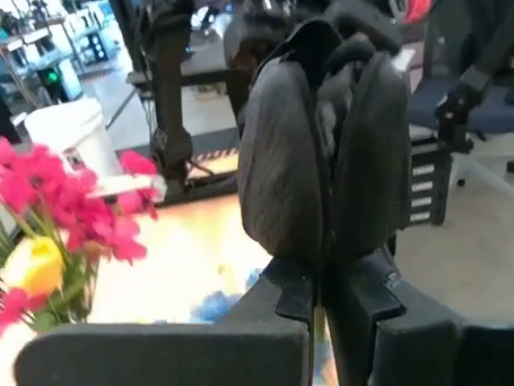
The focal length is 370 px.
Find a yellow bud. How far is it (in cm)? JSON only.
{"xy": [41, 280], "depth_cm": 24.5}
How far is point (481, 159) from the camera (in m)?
2.172
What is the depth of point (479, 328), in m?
0.035
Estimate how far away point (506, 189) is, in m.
1.873
